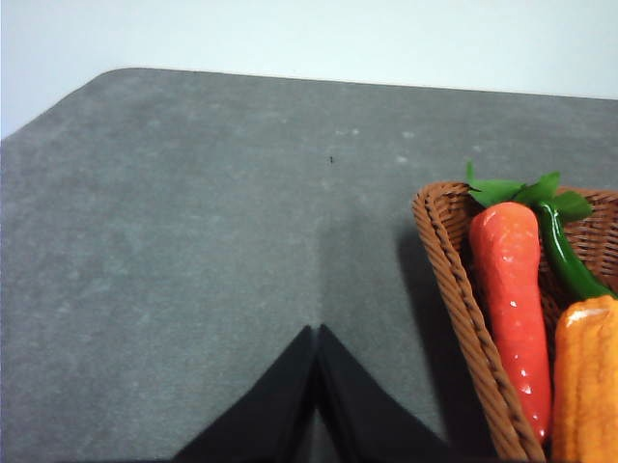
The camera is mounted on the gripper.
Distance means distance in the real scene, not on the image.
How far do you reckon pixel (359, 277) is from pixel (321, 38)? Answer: 486 mm.
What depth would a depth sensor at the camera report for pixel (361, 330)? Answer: 283 mm.
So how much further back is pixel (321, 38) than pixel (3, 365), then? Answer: 435 mm.
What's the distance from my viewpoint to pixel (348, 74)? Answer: 713 mm.
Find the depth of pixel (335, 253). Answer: 348 mm.
